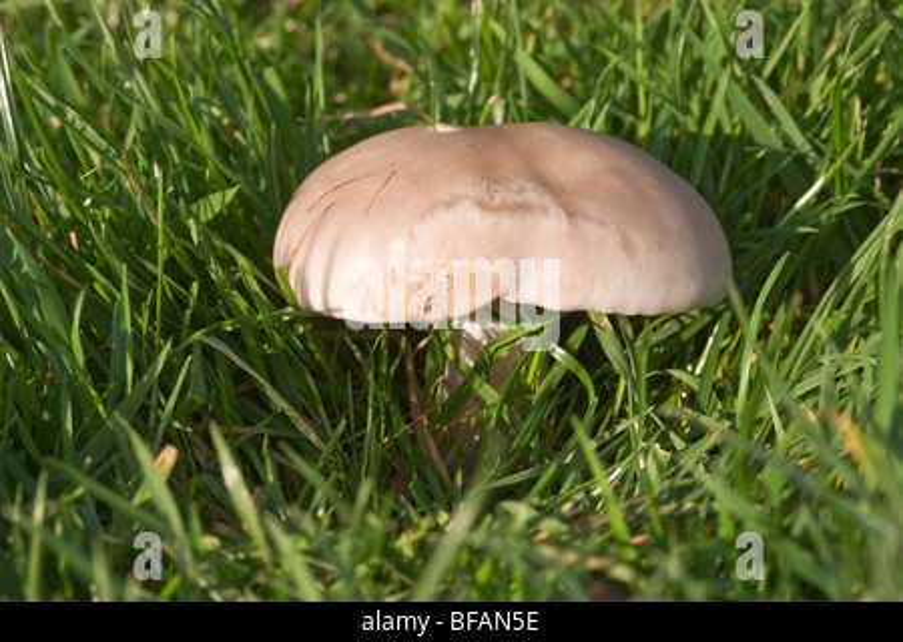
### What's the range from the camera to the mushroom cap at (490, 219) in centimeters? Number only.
28.1

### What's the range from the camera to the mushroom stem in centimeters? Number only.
32.1

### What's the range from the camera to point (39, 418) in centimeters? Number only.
28.2

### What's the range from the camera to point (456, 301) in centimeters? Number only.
27.9

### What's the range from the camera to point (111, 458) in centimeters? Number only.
27.0

